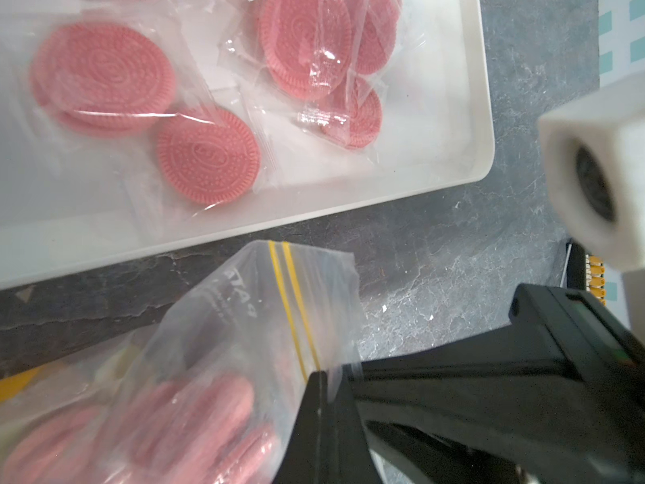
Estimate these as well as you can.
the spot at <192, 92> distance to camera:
122 mm
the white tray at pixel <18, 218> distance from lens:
101 mm
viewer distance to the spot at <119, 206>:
115 mm
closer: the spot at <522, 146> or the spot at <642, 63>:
The spot at <522, 146>
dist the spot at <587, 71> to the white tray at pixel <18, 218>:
624 mm
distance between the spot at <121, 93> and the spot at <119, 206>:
42 mm
